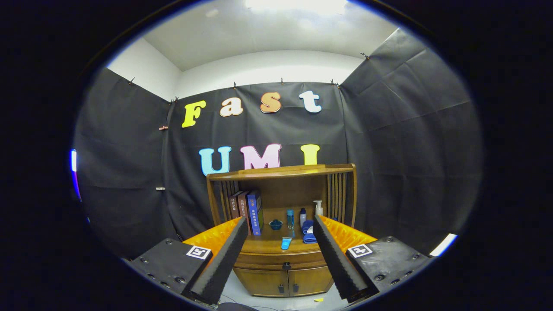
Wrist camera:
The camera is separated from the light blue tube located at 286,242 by 54.3 cm.
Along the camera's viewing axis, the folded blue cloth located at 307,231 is 54.9 cm out.
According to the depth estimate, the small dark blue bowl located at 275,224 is 70.0 cm from the camera.
